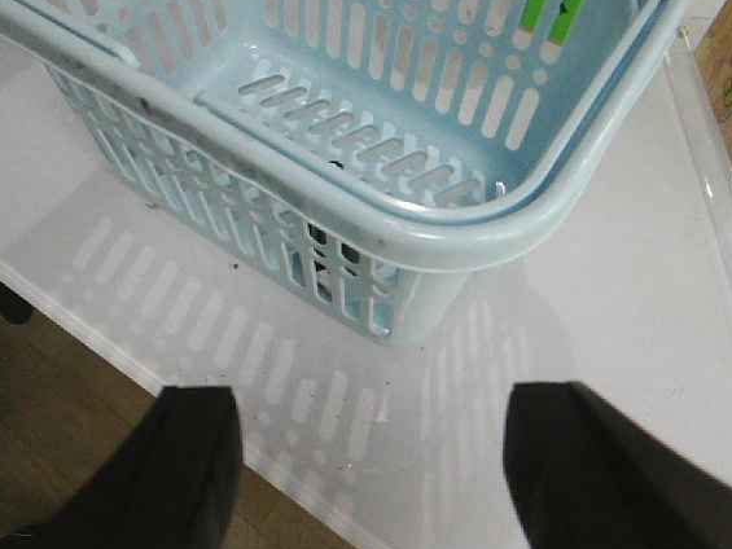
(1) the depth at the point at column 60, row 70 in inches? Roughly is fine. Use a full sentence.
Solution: The depth of the point at column 60, row 70 is 11 inches.
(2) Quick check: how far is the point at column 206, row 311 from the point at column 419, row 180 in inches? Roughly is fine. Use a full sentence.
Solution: The vector from the point at column 206, row 311 to the point at column 419, row 180 has a length of 7 inches.
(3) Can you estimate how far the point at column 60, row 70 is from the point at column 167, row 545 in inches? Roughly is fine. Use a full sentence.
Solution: The actual distance between the point at column 167, row 545 and the point at column 60, row 70 is close to 10 inches.
